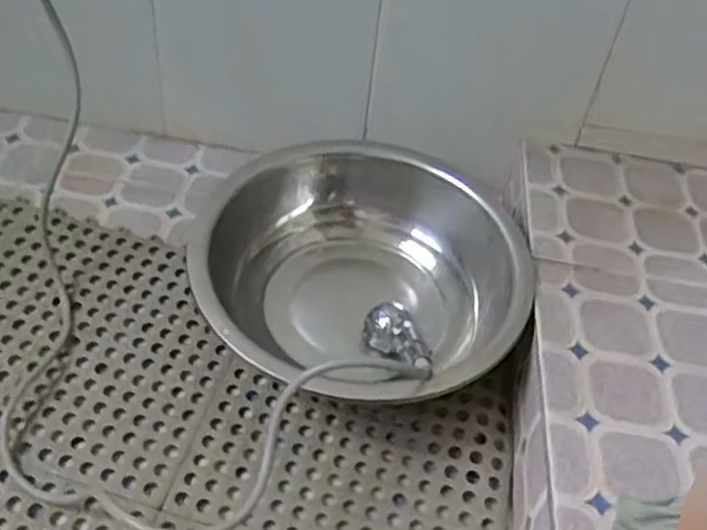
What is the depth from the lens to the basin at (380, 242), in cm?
77.9
